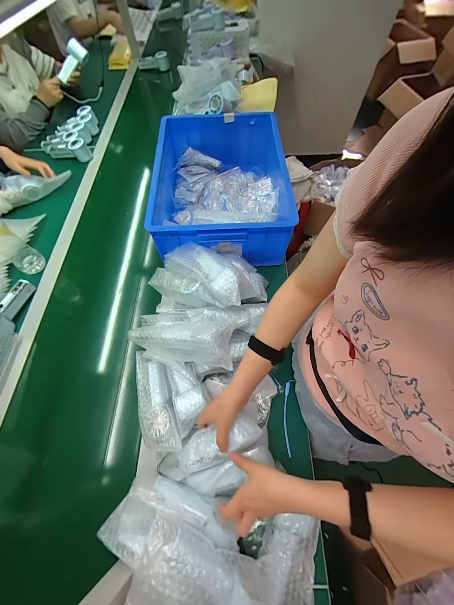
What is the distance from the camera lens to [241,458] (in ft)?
1.312

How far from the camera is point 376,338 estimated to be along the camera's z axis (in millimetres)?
231

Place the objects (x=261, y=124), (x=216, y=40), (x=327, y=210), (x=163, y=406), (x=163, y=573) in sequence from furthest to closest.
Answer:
(x=327, y=210), (x=216, y=40), (x=261, y=124), (x=163, y=406), (x=163, y=573)

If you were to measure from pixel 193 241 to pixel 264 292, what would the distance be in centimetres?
20.5

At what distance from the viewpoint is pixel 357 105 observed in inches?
68.94

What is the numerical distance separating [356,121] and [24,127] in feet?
6.964

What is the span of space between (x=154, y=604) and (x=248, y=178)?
95.1cm

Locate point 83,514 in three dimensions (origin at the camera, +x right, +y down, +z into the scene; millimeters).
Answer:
(-373, 551, 639)

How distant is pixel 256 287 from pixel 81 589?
2.444 ft

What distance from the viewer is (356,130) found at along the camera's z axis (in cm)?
191.9

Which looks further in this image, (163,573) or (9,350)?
(9,350)

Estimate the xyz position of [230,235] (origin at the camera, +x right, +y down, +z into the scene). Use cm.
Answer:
(0.9, -15.2, 55.9)

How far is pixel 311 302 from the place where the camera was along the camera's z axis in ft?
1.286

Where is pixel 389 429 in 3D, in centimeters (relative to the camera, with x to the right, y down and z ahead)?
(15.3, 12.0, 23.2)

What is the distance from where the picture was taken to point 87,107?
3.190 feet

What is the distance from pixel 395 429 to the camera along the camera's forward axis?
0.738 feet

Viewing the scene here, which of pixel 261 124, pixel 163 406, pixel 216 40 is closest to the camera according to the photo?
pixel 163 406

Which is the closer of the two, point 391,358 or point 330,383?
point 391,358

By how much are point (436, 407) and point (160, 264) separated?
0.700 m

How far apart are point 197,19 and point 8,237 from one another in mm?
1013

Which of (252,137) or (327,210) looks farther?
(327,210)

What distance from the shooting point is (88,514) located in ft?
2.112

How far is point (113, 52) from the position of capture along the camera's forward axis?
1.259 m
